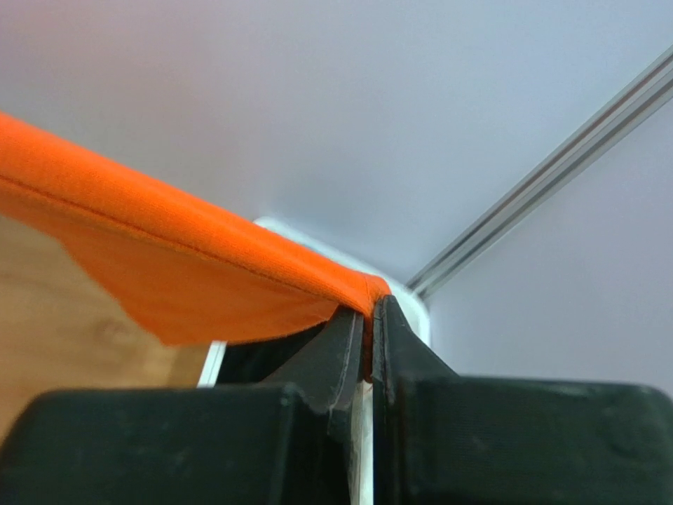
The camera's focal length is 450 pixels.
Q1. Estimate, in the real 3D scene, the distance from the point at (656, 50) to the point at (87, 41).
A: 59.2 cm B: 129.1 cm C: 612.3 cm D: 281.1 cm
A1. A: 59.2 cm

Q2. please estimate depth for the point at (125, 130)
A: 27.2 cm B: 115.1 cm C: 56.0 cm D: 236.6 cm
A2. C: 56.0 cm

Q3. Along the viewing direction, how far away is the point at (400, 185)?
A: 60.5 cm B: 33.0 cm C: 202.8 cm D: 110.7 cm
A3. A: 60.5 cm

